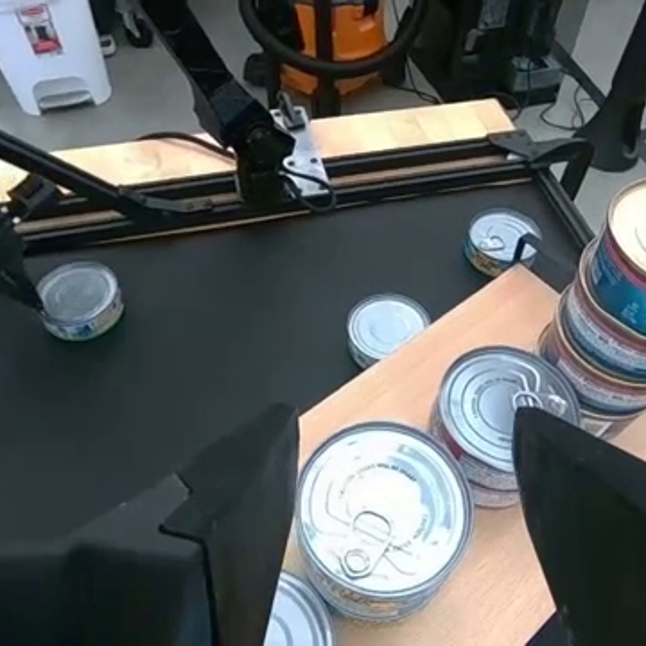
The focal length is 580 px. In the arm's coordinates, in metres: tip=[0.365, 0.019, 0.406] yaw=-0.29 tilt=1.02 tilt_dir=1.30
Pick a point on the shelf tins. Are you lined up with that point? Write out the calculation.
Shelf tins: pixel (499, 404)
Where the gripper would land if it went straight down: below the picture
Offset right in the picture ≈ 0.068 m
Offset up in the picture ≈ 0.125 m
Picture right, in the arm's axes = (cos(yaw), sin(yaw)) = (cos(-0.29), sin(-0.29)) = (0.958, -0.286)
Picture up, in the arm's axes = (-sin(yaw), cos(yaw)) = (0.286, 0.958)
Move = offset right × picture right + offset up × picture up = 0.068 × (0.958, -0.286) + 0.125 × (0.286, 0.958) = (0.101, 0.100) m
New position = tip + move = (0.365, 0.019) + (0.101, 0.100) = (0.466, 0.119) m
Length of the move = √(0.101² + 0.100²) = 0.142 m
Lined up (within 0.02 m)? 0.142 ≥ 0.02, so no
